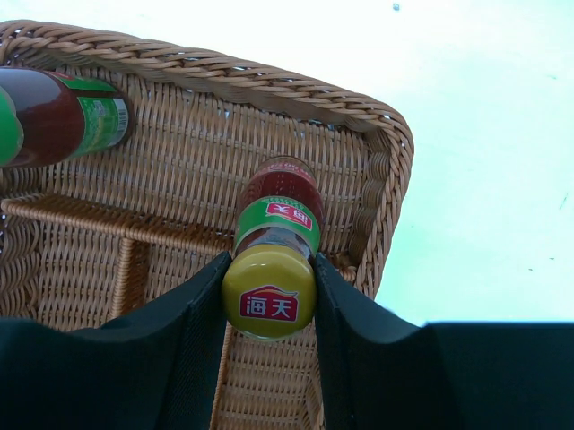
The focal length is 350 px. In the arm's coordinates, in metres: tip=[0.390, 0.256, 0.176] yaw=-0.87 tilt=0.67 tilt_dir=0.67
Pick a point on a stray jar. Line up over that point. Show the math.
Stray jar: at (270, 288)
Where the gripper would land: (272, 259)
Offset right in the picture ≈ 0.001 m
Offset up in the picture ≈ 0.002 m
Picture right, in the arm's axes = (cos(yaw), sin(yaw)) = (cos(-0.87), sin(-0.87)) = (0.645, -0.764)
Picture up, in the arm's axes = (-sin(yaw), cos(yaw)) = (0.764, 0.645)
Move = offset right × picture right + offset up × picture up = 0.001 × (0.645, -0.764) + 0.002 × (0.764, 0.645) = (0.002, 0.001) m
New position = tip + move = (0.390, 0.256) + (0.002, 0.001) = (0.392, 0.257) m
Length of the move = √(0.002² + 0.001²) = 0.002 m
Lined up to begin with (within 0.02 m)? 0.002 < 0.02, so yes
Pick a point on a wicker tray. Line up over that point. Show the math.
Wicker tray: at (104, 230)
Where the gripper would land: (272, 259)
Offset right in the picture ≈ -0.120 m
Offset up in the picture ≈ -0.012 m (measured in the arm's xy plane; from this camera angle, the point appears above the landing spot)
Picture right, in the arm's axes = (cos(yaw), sin(yaw)) = (cos(-0.87), sin(-0.87)) = (0.645, -0.764)
Picture up, in the arm's axes = (-sin(yaw), cos(yaw)) = (0.764, 0.645)
Move = offset right × picture right + offset up × picture up = -0.120 × (0.645, -0.764) + (-0.012) × (0.764, 0.645) = (-0.087, 0.084) m
New position = tip + move = (0.390, 0.256) + (-0.087, 0.084) = (0.303, 0.340) m
Length of the move = √((-0.087)² + 0.084²) = 0.121 m
Lined up to begin with (within 0.02 m)? 0.121 ≥ 0.02, so no
